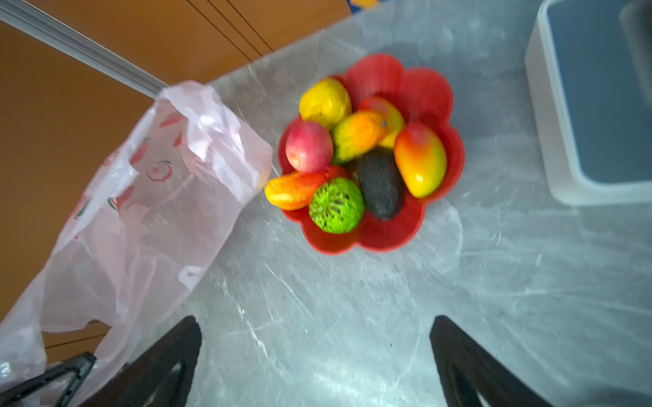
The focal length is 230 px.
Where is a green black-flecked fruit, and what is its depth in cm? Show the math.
Position in the image: (336, 208)
Opposite edges: (318, 226), (357, 187)
Apparent size = √((357 - 318)² + (226 - 187)²) = 55 px
Physical size ≈ 6.6 cm
Distance from the camera = focal length × physical size / apparent size = 230 × 6.6 / 55 = 27.6 cm
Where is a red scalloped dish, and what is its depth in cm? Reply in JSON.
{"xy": [415, 89], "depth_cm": 28.8}
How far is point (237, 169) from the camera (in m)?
0.24
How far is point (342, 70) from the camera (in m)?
0.40
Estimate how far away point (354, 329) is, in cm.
30.4
